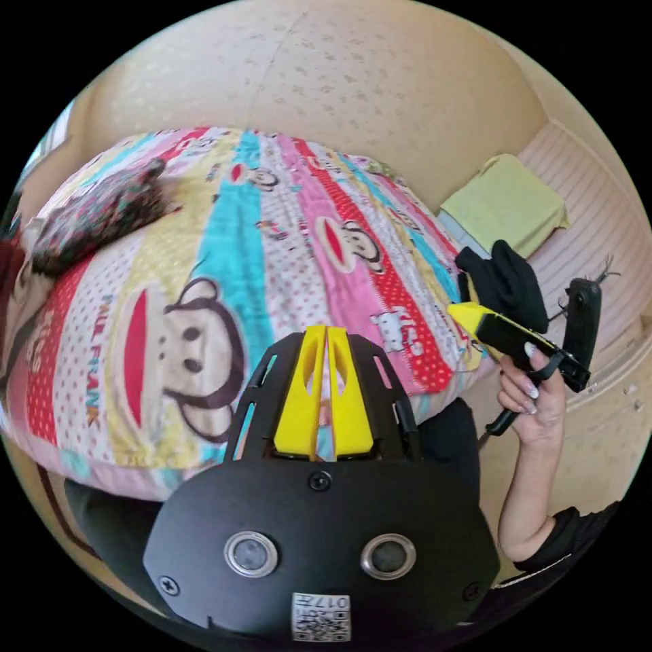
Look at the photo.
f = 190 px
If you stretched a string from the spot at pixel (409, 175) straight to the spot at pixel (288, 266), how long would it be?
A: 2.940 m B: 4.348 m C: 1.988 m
C: 1.988 m
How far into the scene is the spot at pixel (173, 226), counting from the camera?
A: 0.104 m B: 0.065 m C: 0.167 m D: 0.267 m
D: 0.267 m
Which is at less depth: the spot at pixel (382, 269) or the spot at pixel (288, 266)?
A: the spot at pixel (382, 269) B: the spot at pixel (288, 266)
B: the spot at pixel (288, 266)
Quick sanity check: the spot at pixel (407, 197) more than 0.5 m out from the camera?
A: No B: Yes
B: Yes
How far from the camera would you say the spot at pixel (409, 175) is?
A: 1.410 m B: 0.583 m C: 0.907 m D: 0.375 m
A: 1.410 m
